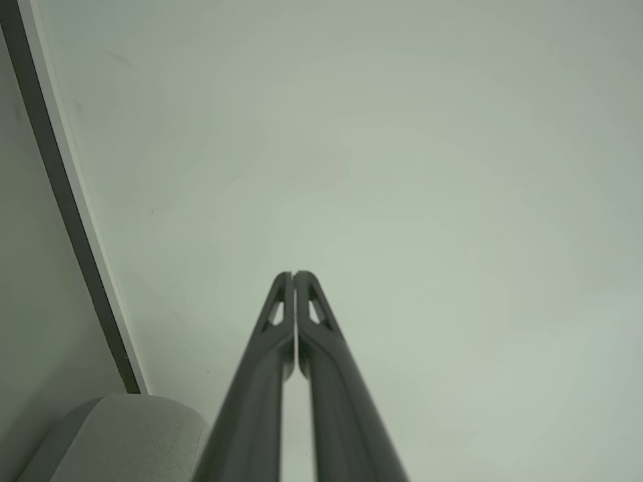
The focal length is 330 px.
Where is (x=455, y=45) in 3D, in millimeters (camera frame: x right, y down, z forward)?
(215, -315, 555)

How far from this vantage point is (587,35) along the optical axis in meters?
0.552

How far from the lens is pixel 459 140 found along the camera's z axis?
623mm

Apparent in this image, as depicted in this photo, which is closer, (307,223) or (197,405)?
(307,223)

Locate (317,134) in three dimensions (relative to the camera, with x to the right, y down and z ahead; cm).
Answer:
(-0.9, -19.2, 60.3)

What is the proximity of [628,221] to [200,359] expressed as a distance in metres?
1.019

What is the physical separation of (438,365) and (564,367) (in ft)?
1.085

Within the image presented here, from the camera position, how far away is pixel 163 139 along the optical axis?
58.4 centimetres

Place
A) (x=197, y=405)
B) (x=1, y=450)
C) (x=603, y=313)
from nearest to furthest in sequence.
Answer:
(x=1, y=450) → (x=603, y=313) → (x=197, y=405)

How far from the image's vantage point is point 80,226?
63.7 centimetres

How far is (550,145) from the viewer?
630mm

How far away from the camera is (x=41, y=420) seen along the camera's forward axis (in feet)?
1.855

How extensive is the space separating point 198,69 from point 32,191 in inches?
15.52

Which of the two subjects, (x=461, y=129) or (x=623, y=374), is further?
(x=623, y=374)

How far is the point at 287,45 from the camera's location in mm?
536

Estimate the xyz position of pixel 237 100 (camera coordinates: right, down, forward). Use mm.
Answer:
(-146, -246, 565)

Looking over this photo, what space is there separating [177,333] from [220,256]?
0.269m

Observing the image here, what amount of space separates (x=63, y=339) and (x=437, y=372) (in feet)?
3.011

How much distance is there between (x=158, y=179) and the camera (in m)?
0.616

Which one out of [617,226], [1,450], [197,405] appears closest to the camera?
[1,450]

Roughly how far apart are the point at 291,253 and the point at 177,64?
1.340 ft

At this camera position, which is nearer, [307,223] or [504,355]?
[307,223]

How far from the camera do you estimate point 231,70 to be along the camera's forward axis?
0.545 m
